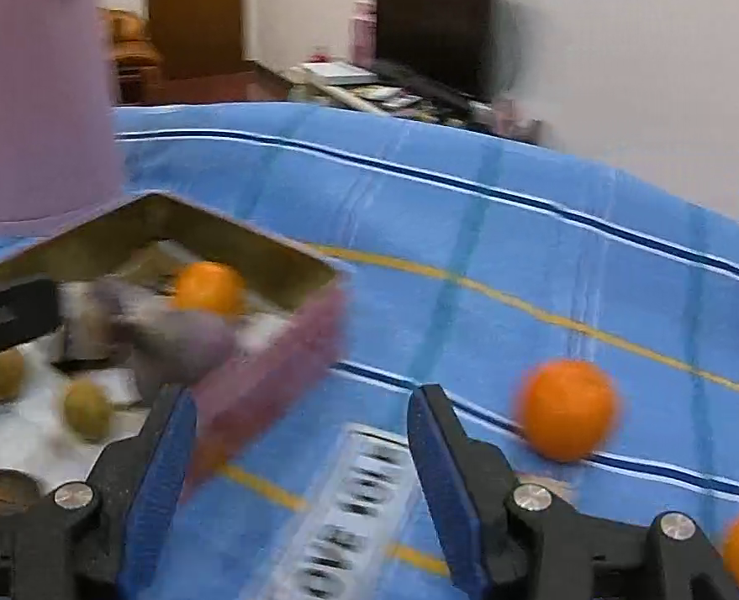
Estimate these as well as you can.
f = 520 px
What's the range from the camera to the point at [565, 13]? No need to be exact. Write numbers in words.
One hundred thirty-five centimetres
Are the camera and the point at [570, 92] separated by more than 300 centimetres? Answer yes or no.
No
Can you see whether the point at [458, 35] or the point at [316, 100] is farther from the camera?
The point at [316, 100]
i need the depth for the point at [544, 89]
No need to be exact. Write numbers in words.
One hundred fifty-four centimetres
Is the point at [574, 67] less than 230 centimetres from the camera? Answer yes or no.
Yes
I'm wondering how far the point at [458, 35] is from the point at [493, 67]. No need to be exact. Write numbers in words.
Eighteen centimetres
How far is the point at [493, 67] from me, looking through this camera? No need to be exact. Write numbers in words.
One hundred sixty-one centimetres
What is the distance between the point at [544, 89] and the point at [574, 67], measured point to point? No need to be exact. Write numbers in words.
Sixteen centimetres
